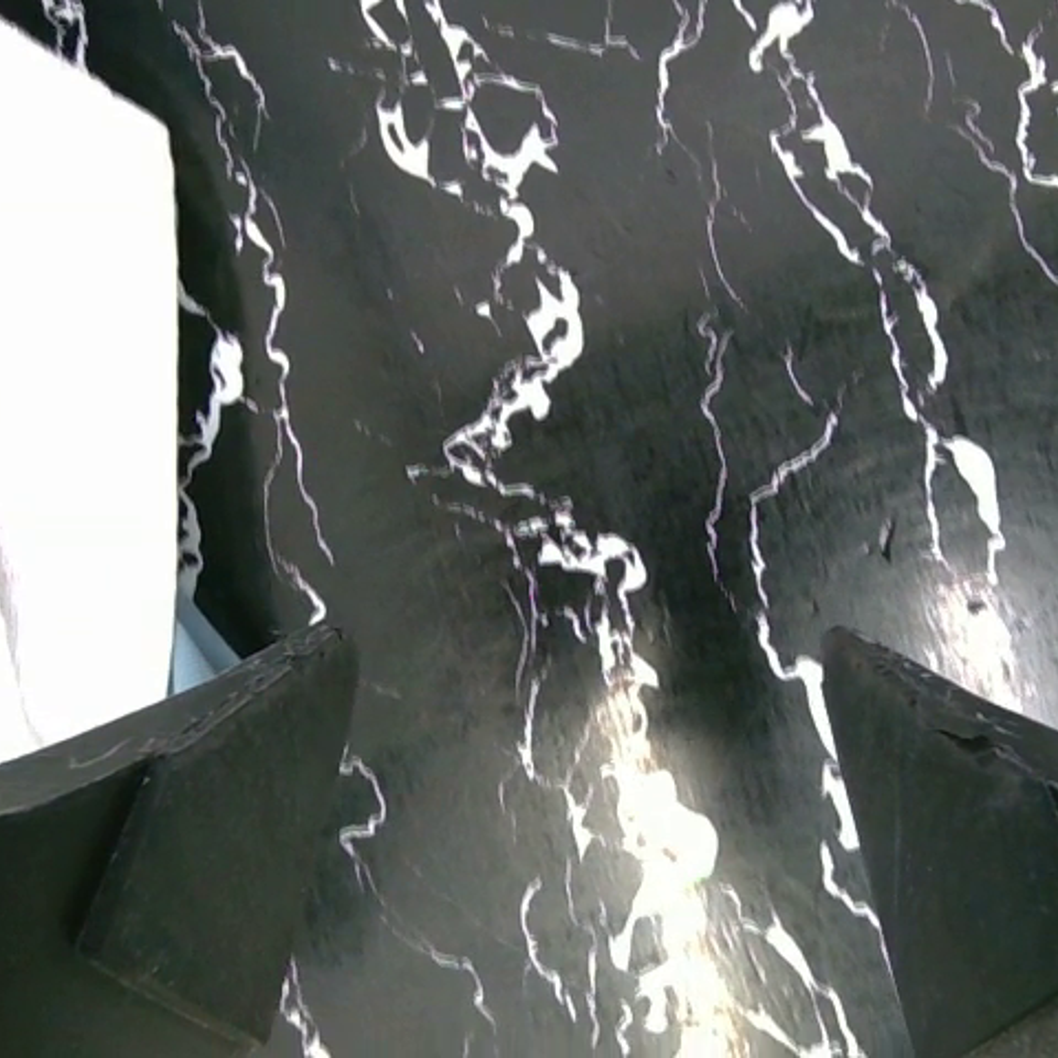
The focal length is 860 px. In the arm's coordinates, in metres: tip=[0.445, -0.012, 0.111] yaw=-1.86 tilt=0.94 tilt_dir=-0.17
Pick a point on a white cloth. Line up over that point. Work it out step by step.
White cloth: pixel (3, 397)
Going straight down, the gripper lands at: (652, 628)
Offset right in the picture ≈ -0.164 m
Offset up in the picture ≈ 0.060 m
Picture right, in the arm's axes = (cos(yaw), sin(yaw)) = (cos(-1.86), sin(-1.86)) = (-0.285, -0.958)
Picture up, in the arm's axes = (-sin(yaw), cos(yaw)) = (0.958, -0.285)
Move = offset right · picture right + offset up · picture up = -0.164 · (-0.285, -0.958) + 0.060 · (0.958, -0.285) = (0.104, 0.140) m
Goal = tip + move = (0.445, -0.012) + (0.104, 0.140) = (0.549, 0.128) m
Distance to move = √(0.104² + 0.140²) = 0.174 m
Lined up to begin with (within 0.02 m)? 0.174 ≥ 0.02, so no
